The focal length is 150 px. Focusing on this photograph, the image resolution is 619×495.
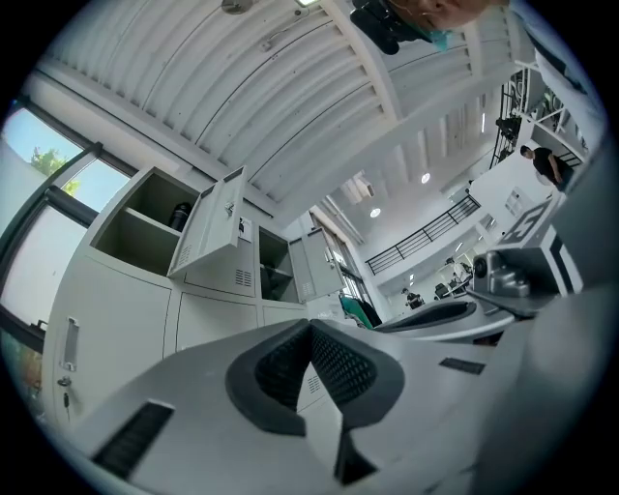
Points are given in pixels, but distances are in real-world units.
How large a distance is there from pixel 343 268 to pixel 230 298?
13.285 feet

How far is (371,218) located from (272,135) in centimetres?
614.5

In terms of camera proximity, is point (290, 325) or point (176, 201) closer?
point (290, 325)

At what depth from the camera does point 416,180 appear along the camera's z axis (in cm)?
509.2

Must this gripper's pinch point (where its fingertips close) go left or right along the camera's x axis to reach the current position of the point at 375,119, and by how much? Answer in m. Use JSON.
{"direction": "right", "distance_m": 0.762}

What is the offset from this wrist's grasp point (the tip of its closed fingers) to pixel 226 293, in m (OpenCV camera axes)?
(-0.279, 0.108, 0.325)

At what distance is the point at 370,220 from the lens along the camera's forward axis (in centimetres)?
651.9

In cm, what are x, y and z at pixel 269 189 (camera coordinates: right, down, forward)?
(-49.4, -70.6, 174.3)

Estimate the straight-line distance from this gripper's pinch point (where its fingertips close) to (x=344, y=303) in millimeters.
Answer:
2279

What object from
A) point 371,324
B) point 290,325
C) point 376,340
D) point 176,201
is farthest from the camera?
point 371,324

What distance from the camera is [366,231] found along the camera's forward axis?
6.713 m

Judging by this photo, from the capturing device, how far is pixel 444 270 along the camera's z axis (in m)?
4.790

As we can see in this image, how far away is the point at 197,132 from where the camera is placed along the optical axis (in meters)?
1.006

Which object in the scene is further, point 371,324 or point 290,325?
point 371,324

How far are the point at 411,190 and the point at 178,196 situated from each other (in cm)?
769.2

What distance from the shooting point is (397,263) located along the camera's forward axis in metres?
5.655

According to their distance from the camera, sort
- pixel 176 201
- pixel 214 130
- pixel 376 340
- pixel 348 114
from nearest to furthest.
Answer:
pixel 376 340 → pixel 176 201 → pixel 214 130 → pixel 348 114

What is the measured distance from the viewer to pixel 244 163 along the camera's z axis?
1.418 m

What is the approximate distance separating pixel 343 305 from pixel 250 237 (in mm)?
1941

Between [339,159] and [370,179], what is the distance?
402.7 centimetres

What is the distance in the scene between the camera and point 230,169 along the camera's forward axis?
1406mm

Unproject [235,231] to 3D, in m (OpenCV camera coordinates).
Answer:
(-0.162, -0.030, 0.304)

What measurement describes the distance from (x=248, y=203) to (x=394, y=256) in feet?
20.184

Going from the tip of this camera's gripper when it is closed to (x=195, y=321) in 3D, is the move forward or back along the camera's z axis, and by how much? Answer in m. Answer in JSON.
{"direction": "forward", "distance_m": 0.199}

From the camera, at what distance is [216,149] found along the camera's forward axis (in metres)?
1.202

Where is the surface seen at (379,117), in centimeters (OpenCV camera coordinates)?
(81.6, -146.8, 126.2)

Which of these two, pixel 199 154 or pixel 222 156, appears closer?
pixel 199 154
